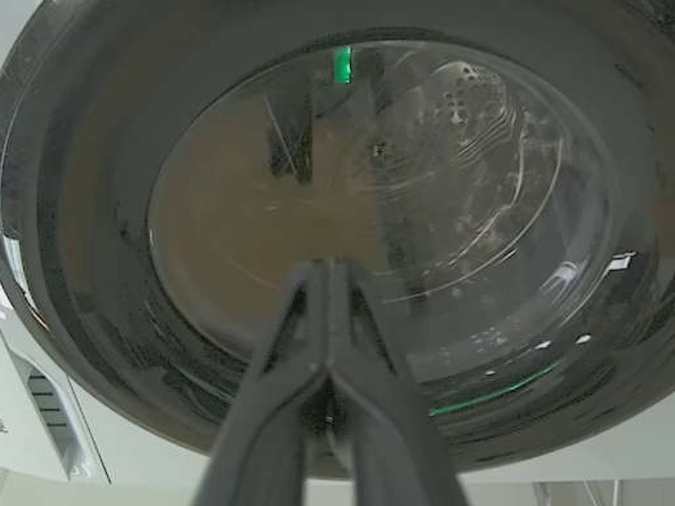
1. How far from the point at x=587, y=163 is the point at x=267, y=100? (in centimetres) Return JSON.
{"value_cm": 19.4}
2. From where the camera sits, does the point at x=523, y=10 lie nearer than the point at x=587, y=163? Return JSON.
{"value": true}
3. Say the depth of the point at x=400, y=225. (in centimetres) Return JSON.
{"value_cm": 46.0}
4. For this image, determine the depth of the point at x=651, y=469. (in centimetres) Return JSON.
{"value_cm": 60.0}
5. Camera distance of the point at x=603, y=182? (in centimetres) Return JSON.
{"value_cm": 38.9}
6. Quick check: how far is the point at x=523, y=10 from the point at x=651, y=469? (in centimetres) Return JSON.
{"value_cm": 48.3}
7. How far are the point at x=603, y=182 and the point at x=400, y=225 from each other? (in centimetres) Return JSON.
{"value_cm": 13.8}
